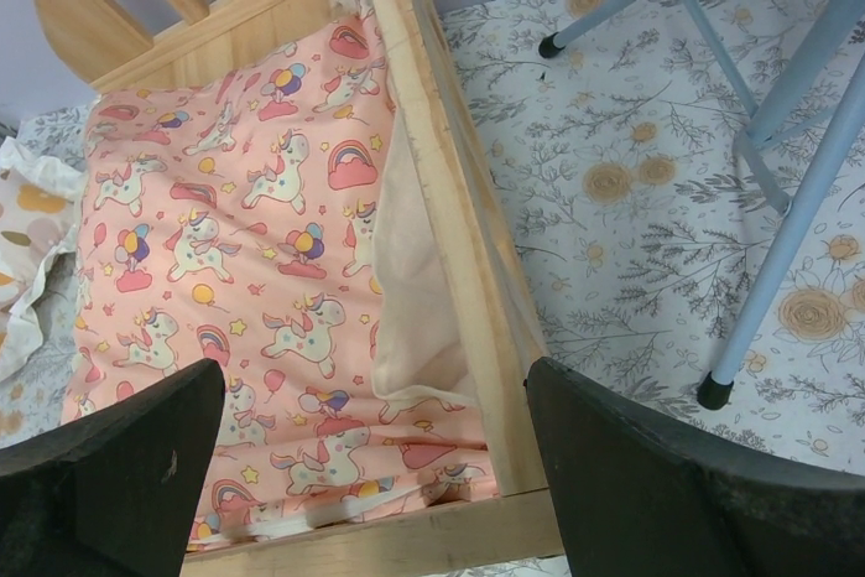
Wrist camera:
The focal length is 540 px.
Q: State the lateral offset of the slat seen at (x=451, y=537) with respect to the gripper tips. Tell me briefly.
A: For the slat seen at (x=451, y=537): 22 millimetres to the right.
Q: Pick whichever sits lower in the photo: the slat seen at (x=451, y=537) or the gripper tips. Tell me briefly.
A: In the photo, the slat seen at (x=451, y=537) appears lower than the gripper tips.
